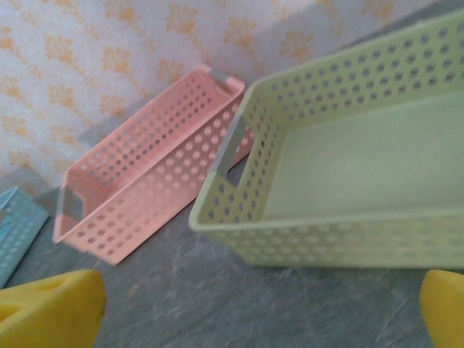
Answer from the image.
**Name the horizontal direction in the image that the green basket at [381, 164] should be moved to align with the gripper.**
left

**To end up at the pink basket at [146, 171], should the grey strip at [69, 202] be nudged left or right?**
right

